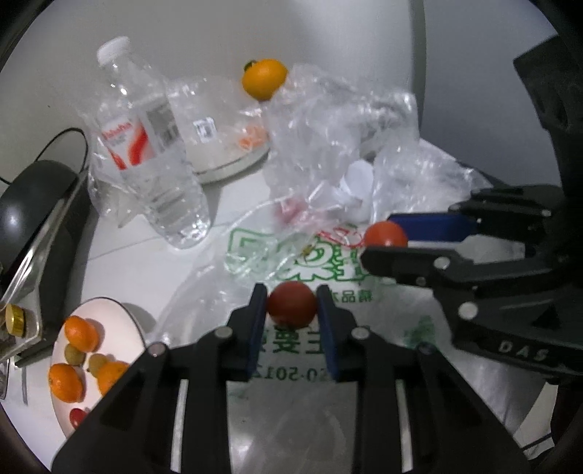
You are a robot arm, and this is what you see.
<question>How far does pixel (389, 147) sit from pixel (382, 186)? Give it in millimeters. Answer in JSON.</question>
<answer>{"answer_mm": 36}</answer>
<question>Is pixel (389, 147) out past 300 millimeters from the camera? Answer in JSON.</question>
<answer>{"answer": false}</answer>
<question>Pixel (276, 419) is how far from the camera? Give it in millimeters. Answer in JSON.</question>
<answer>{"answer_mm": 112}</answer>
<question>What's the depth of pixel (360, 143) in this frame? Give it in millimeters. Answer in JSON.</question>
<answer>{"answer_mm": 180}</answer>
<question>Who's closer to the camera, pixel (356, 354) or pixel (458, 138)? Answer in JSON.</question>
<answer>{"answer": "pixel (356, 354)"}</answer>
